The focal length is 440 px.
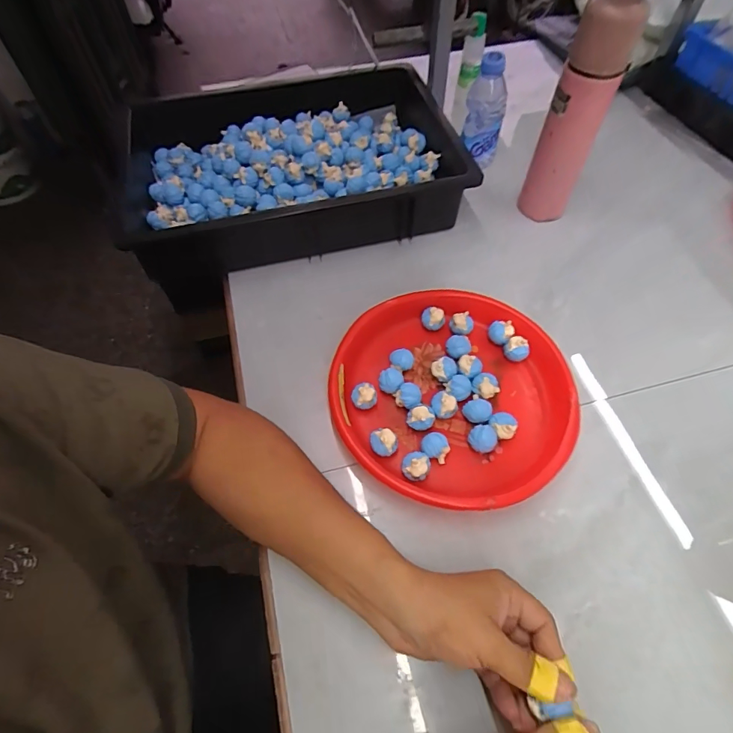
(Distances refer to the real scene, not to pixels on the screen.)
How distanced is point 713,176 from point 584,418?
512 mm

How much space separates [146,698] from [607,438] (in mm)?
468

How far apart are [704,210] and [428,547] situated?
0.645m

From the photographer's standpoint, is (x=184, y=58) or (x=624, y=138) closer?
(x=624, y=138)

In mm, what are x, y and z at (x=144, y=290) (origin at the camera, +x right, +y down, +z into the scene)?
(-763, -263, 1510)

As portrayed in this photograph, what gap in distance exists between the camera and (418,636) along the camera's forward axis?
310 millimetres

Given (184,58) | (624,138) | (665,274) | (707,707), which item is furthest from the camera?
(184,58)

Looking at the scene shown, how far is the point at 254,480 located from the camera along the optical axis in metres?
0.378

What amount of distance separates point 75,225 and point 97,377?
1629mm

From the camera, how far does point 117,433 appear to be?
1.042 ft

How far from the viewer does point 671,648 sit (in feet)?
1.199

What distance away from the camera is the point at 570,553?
1.330 feet

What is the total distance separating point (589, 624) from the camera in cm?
37.7

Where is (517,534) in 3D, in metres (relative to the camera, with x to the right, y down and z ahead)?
(0.142, 0.157, 0.415)

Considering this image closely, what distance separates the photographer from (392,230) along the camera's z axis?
1.941ft

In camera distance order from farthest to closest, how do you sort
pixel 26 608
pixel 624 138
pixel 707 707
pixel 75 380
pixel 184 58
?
pixel 184 58 > pixel 624 138 > pixel 707 707 > pixel 75 380 > pixel 26 608

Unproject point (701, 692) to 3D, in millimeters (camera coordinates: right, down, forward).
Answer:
(264, 257, 350)

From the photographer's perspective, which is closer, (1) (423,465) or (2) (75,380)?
(2) (75,380)

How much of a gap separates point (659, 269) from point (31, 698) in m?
0.755

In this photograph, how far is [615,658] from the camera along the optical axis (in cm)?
36.4

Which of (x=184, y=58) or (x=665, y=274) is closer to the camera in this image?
(x=665, y=274)

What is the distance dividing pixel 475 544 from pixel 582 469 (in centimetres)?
13.9

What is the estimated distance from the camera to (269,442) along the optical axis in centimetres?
39.3
